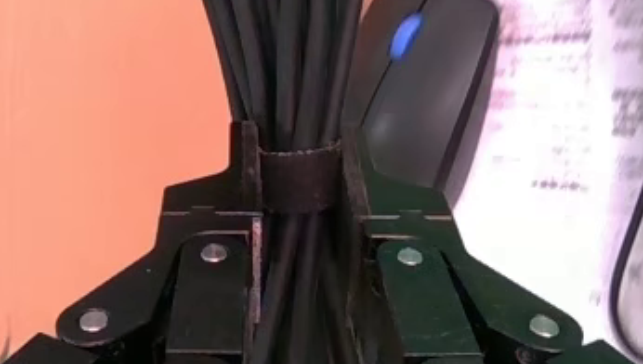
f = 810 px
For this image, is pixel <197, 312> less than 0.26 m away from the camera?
yes
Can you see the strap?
yes
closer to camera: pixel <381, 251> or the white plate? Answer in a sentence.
I can't see the white plate here.
